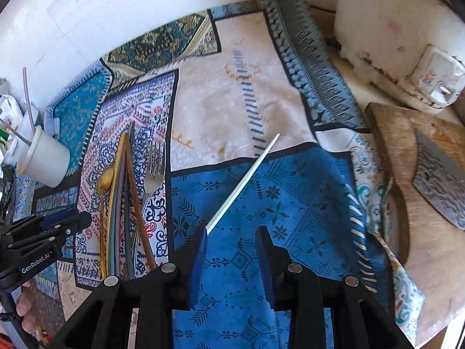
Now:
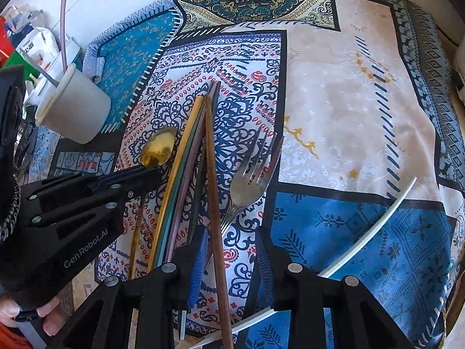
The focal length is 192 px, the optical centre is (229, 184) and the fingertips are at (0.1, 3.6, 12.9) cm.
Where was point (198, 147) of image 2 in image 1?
[124, 167]
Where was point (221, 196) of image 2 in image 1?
[139, 191]
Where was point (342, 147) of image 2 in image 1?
[212, 136]
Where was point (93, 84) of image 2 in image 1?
[56, 141]
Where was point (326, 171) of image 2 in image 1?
[200, 155]
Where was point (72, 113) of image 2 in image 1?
[44, 165]
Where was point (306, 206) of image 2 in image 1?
[190, 181]
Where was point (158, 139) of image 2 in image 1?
[107, 171]
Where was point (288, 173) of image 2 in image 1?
[176, 164]
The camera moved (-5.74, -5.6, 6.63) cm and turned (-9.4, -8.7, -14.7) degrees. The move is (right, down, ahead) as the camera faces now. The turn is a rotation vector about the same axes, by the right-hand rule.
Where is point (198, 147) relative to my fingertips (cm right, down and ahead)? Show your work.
Same point in image 1: (124, 167)
Lens distortion: too large to triangulate
Depth by eye: about 15.6 cm
Right of the camera = (x - centre x) * depth / focal length = (198 - 229) * 15.6 / 192 = -2.5 cm
Down from the camera = (y - centre y) * depth / focal length = (147 - 184) * 15.6 / 192 = -3.0 cm
From the fingertips = (right, down, depth) - fingertips = (-2.5, -3.0, 15.6) - (0.1, 3.6, 12.9) = (-2.6, -6.6, 2.7) cm
Between the fingers? no
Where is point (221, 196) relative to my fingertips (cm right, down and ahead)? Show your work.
Same point in image 1: (139, 191)
Lens distortion: small
Corrected for the turn = (139, 191) rotated by (9.4, 8.7, 14.7) degrees = (176, 142)
Disparity in y = 142 - 196 = -54 px
Pixels from centre = 142 - 184 = -42 px
Depth = (focal length * move down - pixels from centre * move ahead) / disparity = (192 * (-5.6) - (-42) * 6.63) / (-54) = (-1075.2 - (-278.46)) / (-54) = -796.74 / (-54) = 14.8 cm
Right of the camera = (x - centre x) * depth / focal length = (221 - 229) * 14.8 / 192 = -0.6 cm
Down from the camera = (y - centre y) * depth / focal length = (196 - 184) * 14.8 / 192 = 0.9 cm
From the fingertips = (right, down, depth) - fingertips = (-0.6, 0.9, 14.8) - (0.1, 3.6, 12.9) = (-0.7, -2.7, 1.9) cm
Between the fingers? no
